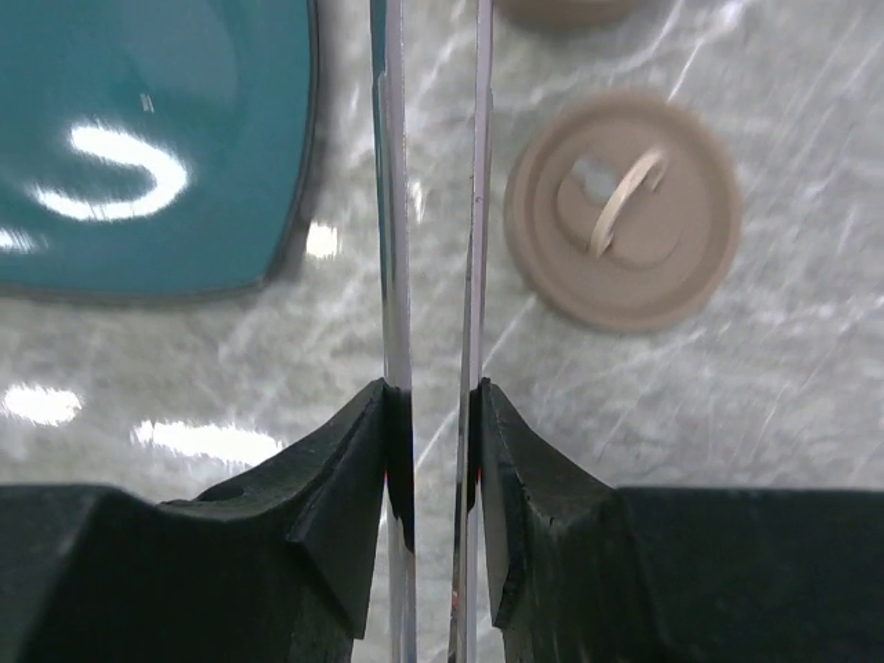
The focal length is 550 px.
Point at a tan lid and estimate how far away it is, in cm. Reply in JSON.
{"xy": [622, 207], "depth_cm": 25.9}
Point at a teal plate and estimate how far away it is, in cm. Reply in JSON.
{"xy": [138, 138], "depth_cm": 23.7}
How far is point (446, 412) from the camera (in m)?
0.267
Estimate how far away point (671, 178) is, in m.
0.266
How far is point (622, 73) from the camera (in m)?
0.277
